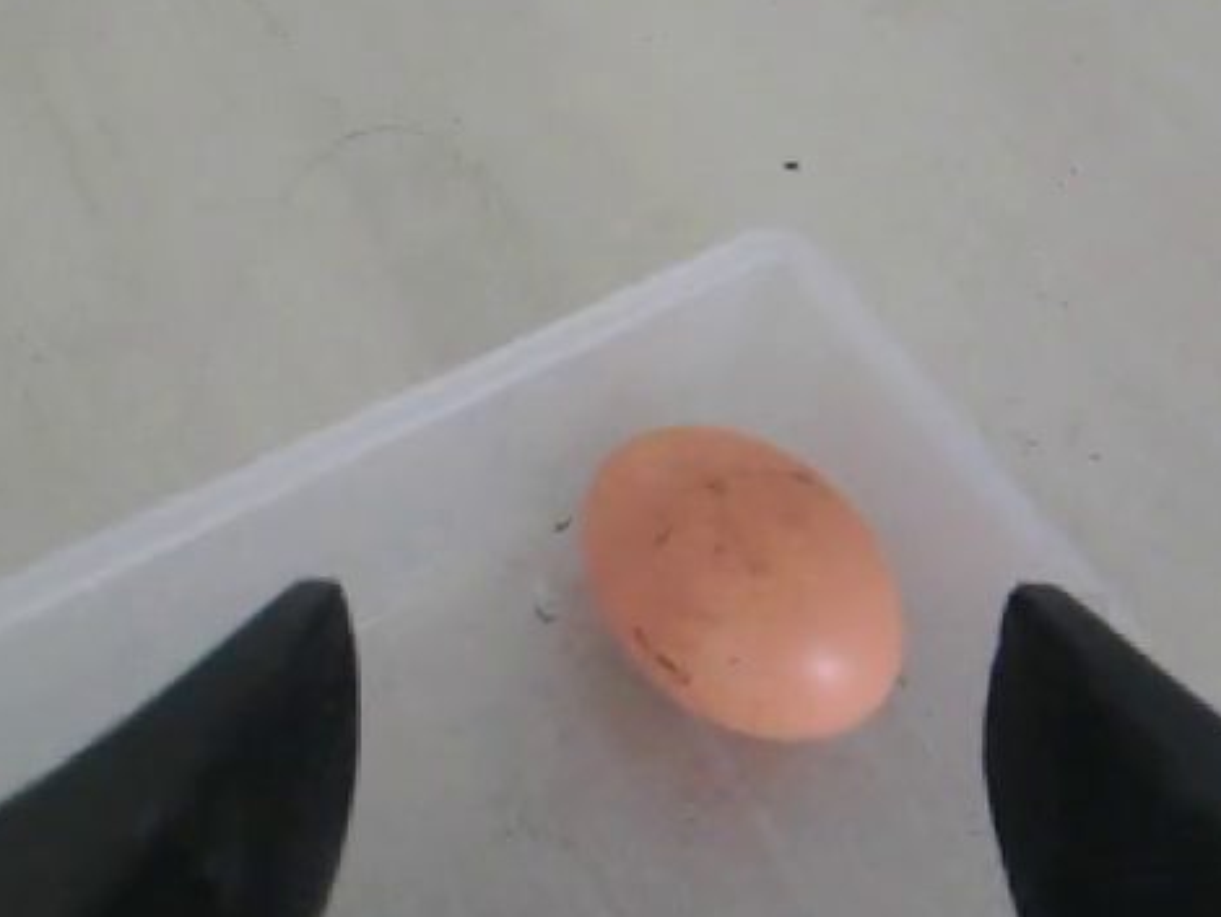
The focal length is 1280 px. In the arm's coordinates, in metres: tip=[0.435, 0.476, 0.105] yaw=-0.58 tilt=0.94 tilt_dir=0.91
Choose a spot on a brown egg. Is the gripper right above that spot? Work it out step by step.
Brown egg: pixel (741, 585)
Spot straight below the gripper: (594, 872)
Error right in the image ≈ 0.017 m
Error up in the image ≈ 0.035 m
Image right, in the arm's axes = (cos(yaw), sin(yaw)) = (cos(-0.58), sin(-0.58)) = (0.836, -0.548)
Image up, in the arm's axes = (-sin(yaw), cos(yaw)) = (0.548, 0.836)
Move = error right · image right + error up · image up = 0.017 · (0.836, -0.548) + 0.035 · (0.548, 0.836) = (0.033, 0.020) m
Target = tip + move = (0.435, 0.476) + (0.033, 0.020) = (0.468, 0.496) m
Length of the move = √(0.033² + 0.020²) = 0.039 m
Lined up (within 0.02 m)? 0.039 ≥ 0.02, so no
